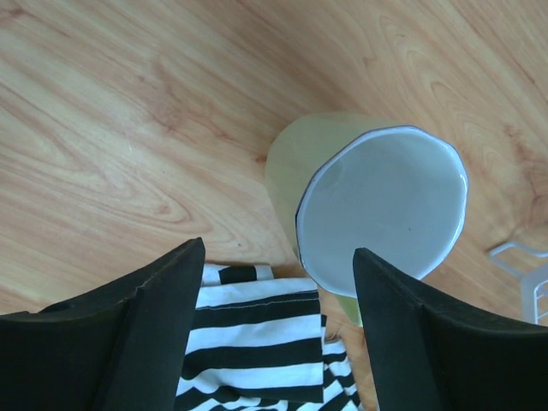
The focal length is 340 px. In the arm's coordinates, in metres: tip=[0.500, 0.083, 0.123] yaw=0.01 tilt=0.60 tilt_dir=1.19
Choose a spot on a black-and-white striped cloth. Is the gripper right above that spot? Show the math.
Black-and-white striped cloth: pixel (257, 342)
Where the gripper would land: (244, 189)
Offset right in the picture ≈ 0.006 m
Offset up in the picture ≈ -0.120 m
Picture right, in the arm's axes = (cos(yaw), sin(yaw)) = (cos(0.01), sin(0.01)) = (1.000, 0.010)
Picture up, in the arm's axes = (-sin(yaw), cos(yaw)) = (-0.010, 1.000)
Move = offset right × picture right + offset up × picture up = 0.006 × (1.000, 0.010) + (-0.120) × (-0.010, 1.000) = (0.007, -0.120) m
Target = tip + move = (0.500, 0.083) + (0.007, -0.120) = (0.507, -0.037) m
Length of the move = √(0.007² + (-0.120)²) = 0.120 m
Lined up (within 0.02 m)? 0.120 ≥ 0.02, so no
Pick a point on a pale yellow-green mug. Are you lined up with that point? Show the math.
Pale yellow-green mug: pixel (377, 205)
Where the gripper would land: (244, 189)
Offset right in the picture ≈ 0.070 m
Offset up in the picture ≈ 0.004 m
Picture right, in the arm's axes = (cos(yaw), sin(yaw)) = (cos(0.01), sin(0.01)) = (1.000, 0.010)
Picture up, in the arm's axes = (-sin(yaw), cos(yaw)) = (-0.010, 1.000)
Move = offset right × picture right + offset up × picture up = 0.070 × (1.000, 0.010) + 0.004 × (-0.010, 1.000) = (0.070, 0.005) m
Target = tip + move = (0.500, 0.083) + (0.070, 0.005) = (0.570, 0.088) m
Length of the move = √(0.070² + 0.005²) = 0.070 m
Lined up (within 0.02 m)? 0.070 ≥ 0.02, so no
